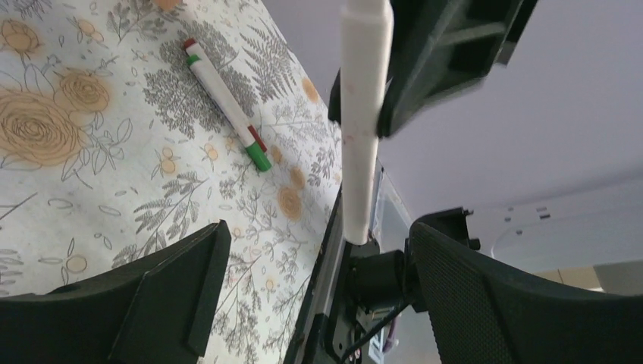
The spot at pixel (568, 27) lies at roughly 0.475 m from the camera.
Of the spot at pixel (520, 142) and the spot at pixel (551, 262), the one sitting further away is the spot at pixel (520, 142).
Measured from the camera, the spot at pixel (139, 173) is 0.218 m away.
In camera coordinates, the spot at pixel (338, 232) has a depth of 0.419 m.
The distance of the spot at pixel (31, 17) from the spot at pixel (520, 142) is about 0.669 m.
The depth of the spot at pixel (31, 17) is 0.193 m.
